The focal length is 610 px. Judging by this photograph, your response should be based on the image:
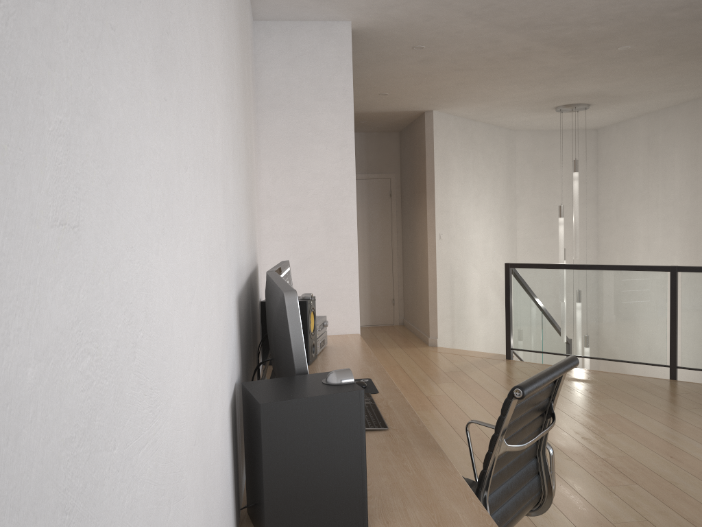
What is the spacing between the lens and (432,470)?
1721mm

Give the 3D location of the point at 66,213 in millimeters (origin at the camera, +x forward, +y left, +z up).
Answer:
(359, 168, 29)

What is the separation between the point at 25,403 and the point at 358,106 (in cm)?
647

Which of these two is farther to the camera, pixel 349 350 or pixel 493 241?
pixel 493 241

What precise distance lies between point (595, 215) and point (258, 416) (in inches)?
333

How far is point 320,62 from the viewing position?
3754 mm

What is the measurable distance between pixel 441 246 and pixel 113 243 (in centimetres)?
672

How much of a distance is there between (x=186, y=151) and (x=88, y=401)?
0.51m

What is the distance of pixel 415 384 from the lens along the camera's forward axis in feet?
17.8

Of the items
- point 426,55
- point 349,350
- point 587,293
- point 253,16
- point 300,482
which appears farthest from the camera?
point 587,293

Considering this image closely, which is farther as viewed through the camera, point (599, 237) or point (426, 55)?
point (599, 237)

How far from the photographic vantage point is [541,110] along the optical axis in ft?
23.1

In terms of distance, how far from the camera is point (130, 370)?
0.49 metres

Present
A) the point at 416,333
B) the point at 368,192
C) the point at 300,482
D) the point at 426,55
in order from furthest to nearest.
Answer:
1. the point at 368,192
2. the point at 416,333
3. the point at 426,55
4. the point at 300,482

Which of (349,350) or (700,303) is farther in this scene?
(700,303)

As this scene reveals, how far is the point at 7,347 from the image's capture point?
10.9 inches

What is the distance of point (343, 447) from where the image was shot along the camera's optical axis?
53.8 inches

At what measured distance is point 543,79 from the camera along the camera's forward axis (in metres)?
5.49

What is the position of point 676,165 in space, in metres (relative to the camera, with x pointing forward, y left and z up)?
(7.03, -3.77, 1.14)

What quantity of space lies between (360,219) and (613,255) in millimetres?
3557

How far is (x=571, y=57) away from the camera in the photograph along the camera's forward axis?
4.76 meters

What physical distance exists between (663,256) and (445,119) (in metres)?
3.13

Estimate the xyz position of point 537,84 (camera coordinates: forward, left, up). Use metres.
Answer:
(5.67, -1.74, 1.67)
